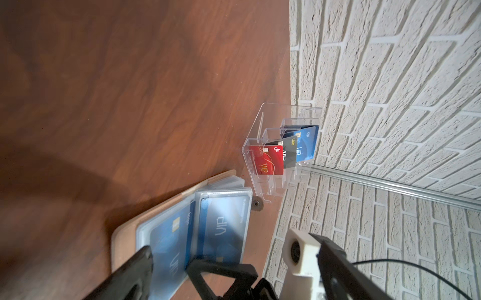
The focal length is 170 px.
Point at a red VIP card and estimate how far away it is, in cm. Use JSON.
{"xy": [266, 155], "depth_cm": 28.5}
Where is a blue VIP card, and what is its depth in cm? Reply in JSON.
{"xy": [224, 211], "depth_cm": 18.2}
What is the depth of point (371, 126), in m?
0.554
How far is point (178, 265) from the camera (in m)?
0.158
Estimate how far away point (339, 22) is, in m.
0.357
